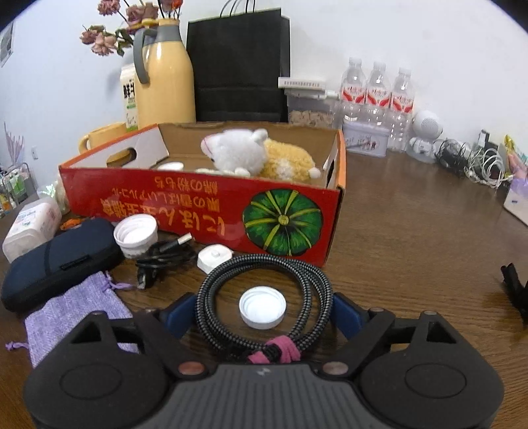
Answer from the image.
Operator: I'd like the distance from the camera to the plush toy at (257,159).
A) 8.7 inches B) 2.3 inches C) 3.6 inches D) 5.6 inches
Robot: A)
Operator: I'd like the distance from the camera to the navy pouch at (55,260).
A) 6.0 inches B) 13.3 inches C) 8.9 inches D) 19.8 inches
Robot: A)
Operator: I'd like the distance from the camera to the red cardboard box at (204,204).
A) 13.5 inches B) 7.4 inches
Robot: B)
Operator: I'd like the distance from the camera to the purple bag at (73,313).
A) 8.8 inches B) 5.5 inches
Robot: B)
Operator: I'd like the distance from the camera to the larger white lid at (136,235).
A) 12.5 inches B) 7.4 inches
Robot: B)
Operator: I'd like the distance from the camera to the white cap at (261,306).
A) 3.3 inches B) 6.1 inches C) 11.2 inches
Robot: B)
